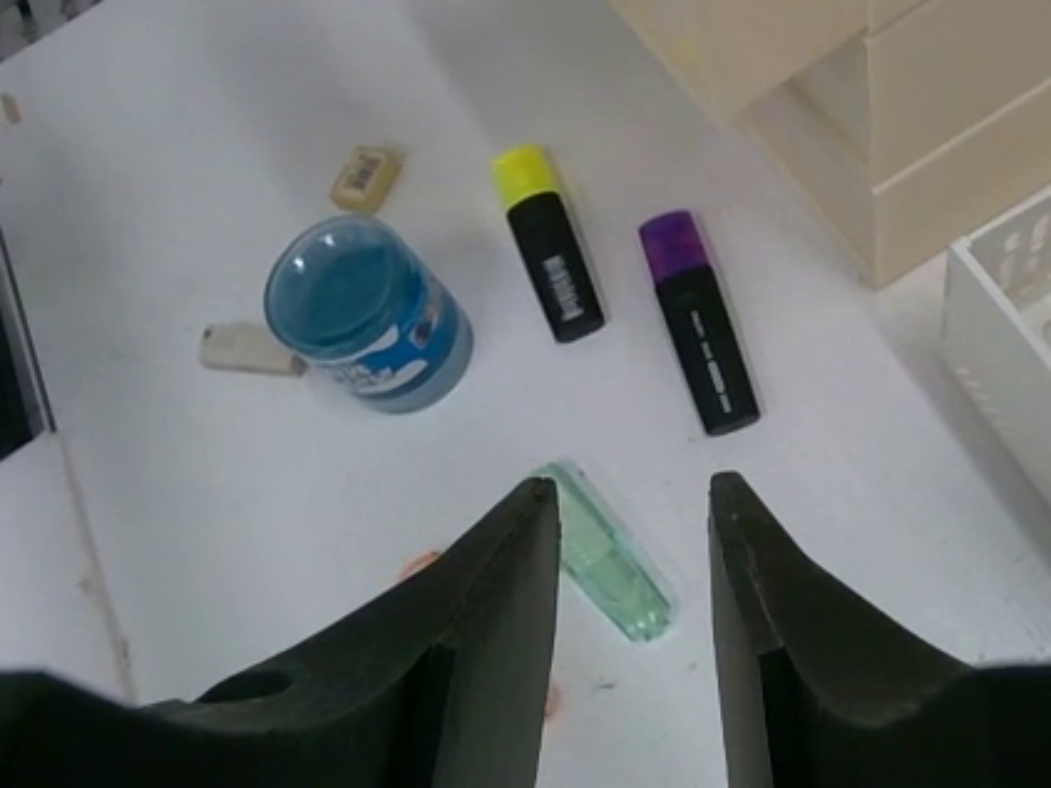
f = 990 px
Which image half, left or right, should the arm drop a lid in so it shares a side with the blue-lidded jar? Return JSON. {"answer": "left"}
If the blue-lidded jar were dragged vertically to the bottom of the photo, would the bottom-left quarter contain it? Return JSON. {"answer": "yes"}
